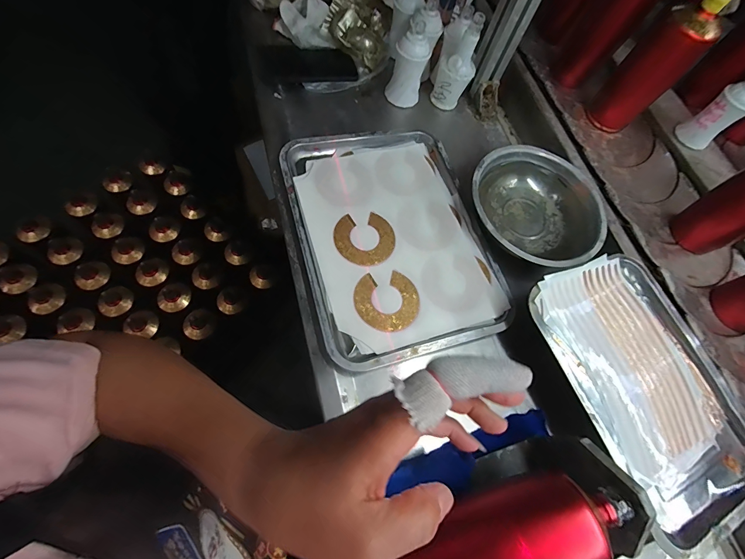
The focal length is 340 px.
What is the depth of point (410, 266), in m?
0.463
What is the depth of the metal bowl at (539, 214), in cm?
50.4
